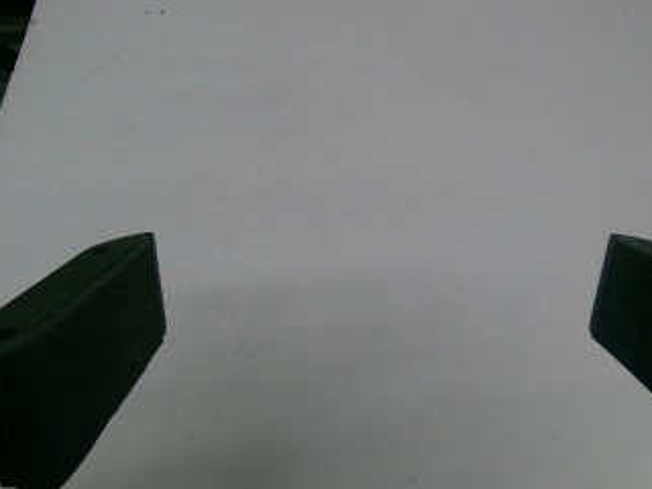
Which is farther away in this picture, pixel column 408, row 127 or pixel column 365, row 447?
Pixel column 408, row 127.
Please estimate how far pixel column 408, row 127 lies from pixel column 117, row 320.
190 millimetres.
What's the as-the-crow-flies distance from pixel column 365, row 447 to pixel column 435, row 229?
97 millimetres.
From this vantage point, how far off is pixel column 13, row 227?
167 millimetres.
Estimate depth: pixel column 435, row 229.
193 millimetres.
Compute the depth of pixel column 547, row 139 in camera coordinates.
243 millimetres.
